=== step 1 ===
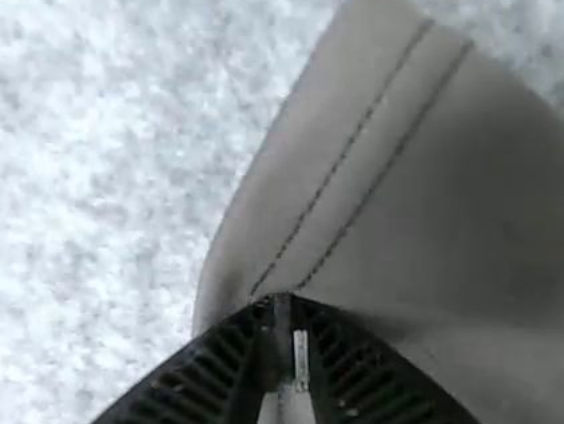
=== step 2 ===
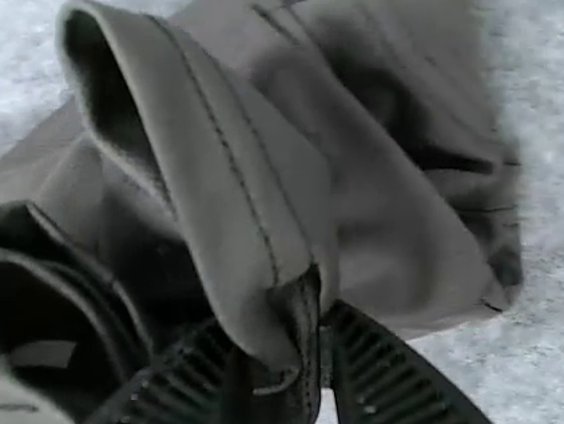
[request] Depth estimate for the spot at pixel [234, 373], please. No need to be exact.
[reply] 4 inches
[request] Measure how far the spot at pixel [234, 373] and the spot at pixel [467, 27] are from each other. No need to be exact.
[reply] 5 inches
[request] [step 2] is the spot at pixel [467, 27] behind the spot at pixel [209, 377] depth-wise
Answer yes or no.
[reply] yes
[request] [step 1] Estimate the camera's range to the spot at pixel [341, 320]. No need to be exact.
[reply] 5 inches
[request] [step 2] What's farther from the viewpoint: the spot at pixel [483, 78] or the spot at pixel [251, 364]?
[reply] the spot at pixel [483, 78]
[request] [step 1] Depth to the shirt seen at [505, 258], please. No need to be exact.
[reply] 4 inches
